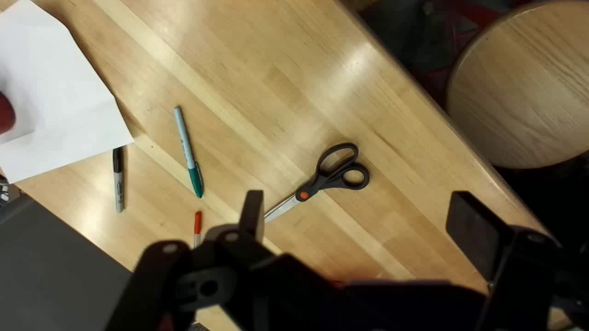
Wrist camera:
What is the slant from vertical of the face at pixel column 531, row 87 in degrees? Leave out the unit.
89

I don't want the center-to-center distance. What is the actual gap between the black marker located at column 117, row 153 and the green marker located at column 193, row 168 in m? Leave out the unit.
0.11

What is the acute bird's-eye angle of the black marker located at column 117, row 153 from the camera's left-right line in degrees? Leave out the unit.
77

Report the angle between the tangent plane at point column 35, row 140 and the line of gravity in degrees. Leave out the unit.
88

